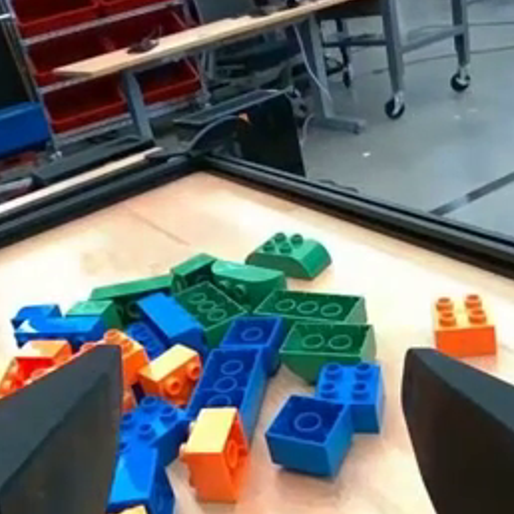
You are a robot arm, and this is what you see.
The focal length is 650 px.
[request] Trimming the image upward from its lower edge, which of the orange block @ column 461, row 321 or the blue block @ column 311, row 429 is the first to be trimmed off?
[reply] the blue block
[request] With x increasing rightward in the image, would sorting the list [the orange block @ column 461, row 321, the blue block @ column 311, row 429] by descending x leave it unchanged?
[reply] yes
[request] Taking error as where the robot ended minus where it should be, in image x increasing rightward: if it should be at the blue block @ column 311, row 429 but ended at the orange block @ column 461, row 321, is the error negative or positive?
[reply] positive
